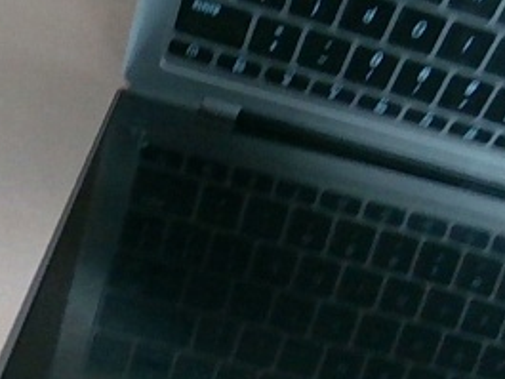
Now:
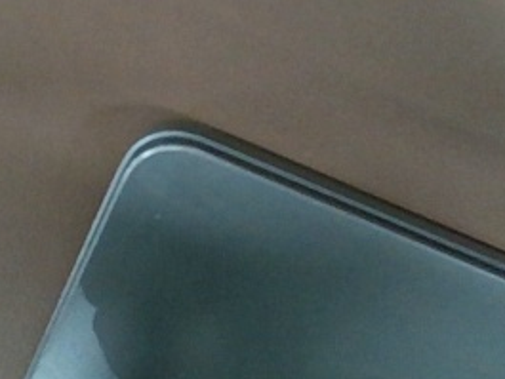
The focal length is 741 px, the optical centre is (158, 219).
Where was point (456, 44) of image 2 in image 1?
out of view
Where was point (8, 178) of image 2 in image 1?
out of view
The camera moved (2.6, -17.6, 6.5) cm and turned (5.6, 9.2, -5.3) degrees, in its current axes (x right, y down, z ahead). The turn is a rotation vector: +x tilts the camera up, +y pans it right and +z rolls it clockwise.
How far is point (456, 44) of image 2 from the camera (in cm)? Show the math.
In image 1: out of view, so can't triangulate
Depth ≈ 12.4 cm
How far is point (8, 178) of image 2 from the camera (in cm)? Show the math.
In image 1: out of view, so can't triangulate
Depth ≈ 14.0 cm
